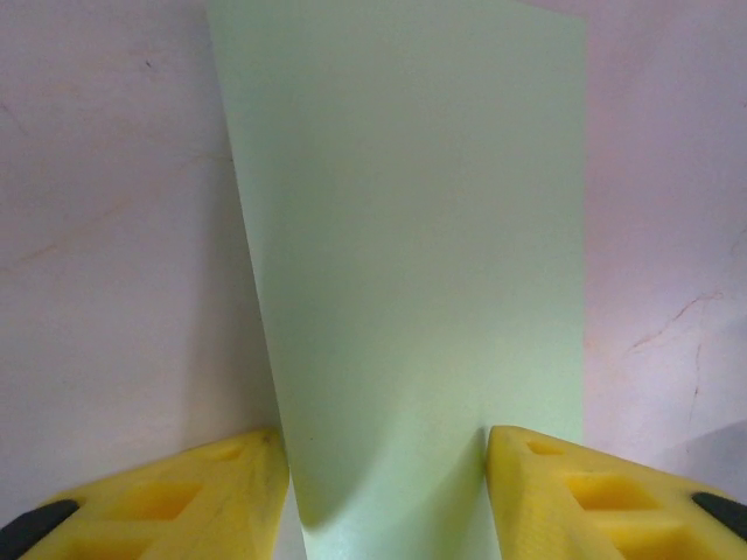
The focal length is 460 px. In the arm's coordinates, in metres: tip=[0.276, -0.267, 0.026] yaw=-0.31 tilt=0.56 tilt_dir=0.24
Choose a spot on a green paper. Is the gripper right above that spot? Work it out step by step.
Green paper: at (405, 133)
Spot straight below the gripper: (381, 450)
Offset right in the picture: about 0.007 m
Offset up in the picture: about 0.063 m
Picture right, in the arm's axes = (cos(yaw), sin(yaw)) = (cos(-0.31), sin(-0.31)) = (0.952, -0.305)
Picture up, in the arm's axes = (-sin(yaw), cos(yaw)) = (0.305, 0.952)
Move = offset right * picture right + offset up * picture up = 0.007 * (0.952, -0.305) + 0.063 * (0.305, 0.952) = (0.026, 0.058) m
Target = tip + move = (0.276, -0.267) + (0.026, 0.058) = (0.302, -0.209) m
Length of the move = sqrt(0.026^2 + 0.058^2) = 0.064 m
Lined up (within 0.02 m)? 0.064 >= 0.02, so no
